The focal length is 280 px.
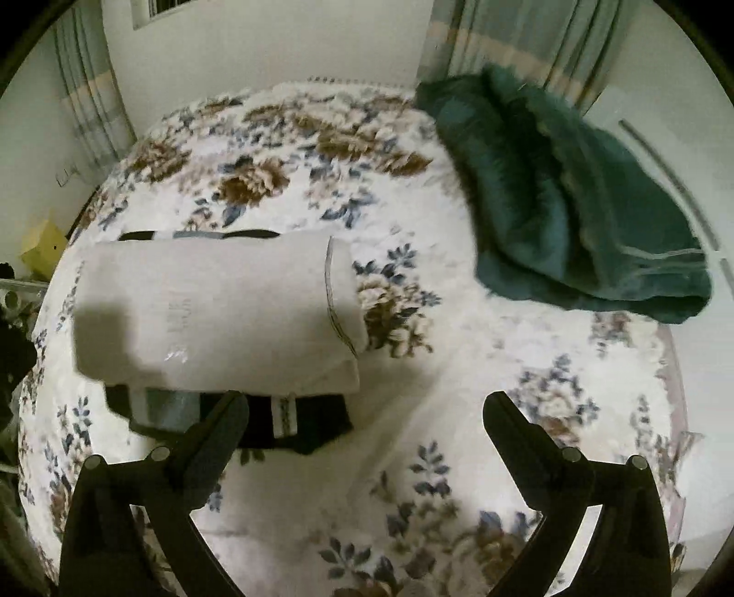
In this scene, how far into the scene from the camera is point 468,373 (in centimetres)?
34.0

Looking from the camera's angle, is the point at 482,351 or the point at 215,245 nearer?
the point at 215,245

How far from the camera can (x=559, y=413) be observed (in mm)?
324

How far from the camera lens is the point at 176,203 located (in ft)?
1.419

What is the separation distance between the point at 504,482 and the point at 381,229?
40.6 centimetres

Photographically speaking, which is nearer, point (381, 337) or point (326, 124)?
point (381, 337)

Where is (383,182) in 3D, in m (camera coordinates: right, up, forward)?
(0.036, 0.241, 0.485)

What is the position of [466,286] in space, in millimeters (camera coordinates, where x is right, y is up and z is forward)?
(150, 37, 397)

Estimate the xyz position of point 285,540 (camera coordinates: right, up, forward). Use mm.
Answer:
(-86, -250, 225)

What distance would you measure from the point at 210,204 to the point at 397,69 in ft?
3.245

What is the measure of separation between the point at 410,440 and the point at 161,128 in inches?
42.89

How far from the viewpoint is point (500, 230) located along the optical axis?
38.3 cm

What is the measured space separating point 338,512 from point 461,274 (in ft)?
1.181

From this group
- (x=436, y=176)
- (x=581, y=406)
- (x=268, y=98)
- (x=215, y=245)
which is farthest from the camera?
(x=268, y=98)

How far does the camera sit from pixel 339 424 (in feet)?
0.968

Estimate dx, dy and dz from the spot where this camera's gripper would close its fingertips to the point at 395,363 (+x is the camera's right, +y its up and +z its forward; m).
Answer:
(0.037, -0.026, 0.207)

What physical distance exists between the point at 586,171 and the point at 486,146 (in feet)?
0.711

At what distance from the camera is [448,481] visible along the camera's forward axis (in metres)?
0.277

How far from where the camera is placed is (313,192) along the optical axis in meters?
0.458

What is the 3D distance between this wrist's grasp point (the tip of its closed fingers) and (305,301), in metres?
0.095

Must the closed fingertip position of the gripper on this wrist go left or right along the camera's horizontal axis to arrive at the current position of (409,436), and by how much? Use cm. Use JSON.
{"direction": "right", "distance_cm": 5.0}

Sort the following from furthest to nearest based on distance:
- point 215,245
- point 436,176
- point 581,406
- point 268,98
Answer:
1. point 268,98
2. point 436,176
3. point 581,406
4. point 215,245

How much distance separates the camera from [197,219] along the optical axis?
41.5cm

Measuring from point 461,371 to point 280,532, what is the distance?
0.960 ft

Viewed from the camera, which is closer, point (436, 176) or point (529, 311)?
point (529, 311)

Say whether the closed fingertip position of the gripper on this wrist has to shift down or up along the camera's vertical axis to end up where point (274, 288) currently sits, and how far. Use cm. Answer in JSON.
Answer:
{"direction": "up", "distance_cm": 5.4}

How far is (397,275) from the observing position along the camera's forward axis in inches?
15.41
